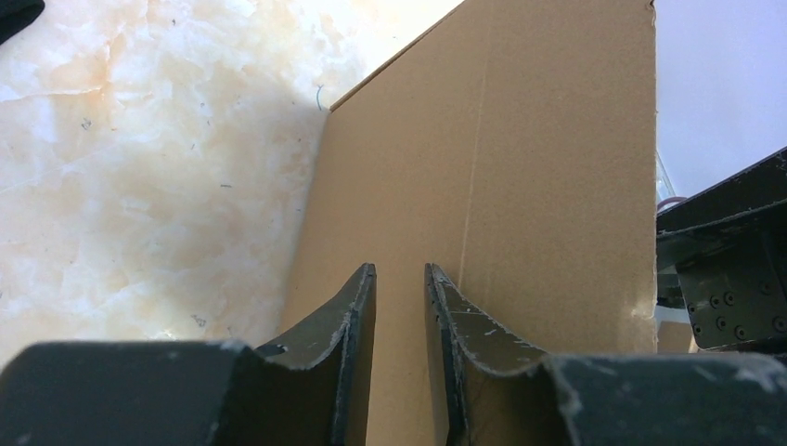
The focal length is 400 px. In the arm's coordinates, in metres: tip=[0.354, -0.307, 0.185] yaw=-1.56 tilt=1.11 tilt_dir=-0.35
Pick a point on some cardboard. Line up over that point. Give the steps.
Cardboard: pixel (487, 158)
Spot straight below the gripper: (264, 273)
Error right in the picture ≈ 0.027 m
Error up in the picture ≈ 0.045 m
Picture right, in the arm's axes = (cos(yaw), sin(yaw)) = (cos(-1.56), sin(-1.56)) = (0.011, -1.000)
Picture up, in the arm's axes = (-sin(yaw), cos(yaw)) = (1.000, 0.011)
Move = error right · picture right + error up · picture up = 0.027 · (0.011, -1.000) + 0.045 · (1.000, 0.011) = (0.045, -0.027) m
Goal = tip + move = (0.354, -0.307) + (0.045, -0.027) = (0.399, -0.334) m
Distance to move = √(0.045² + (-0.027)²) = 0.052 m
Lined up already (within 0.02 m)? 0.052 ≥ 0.02, so no
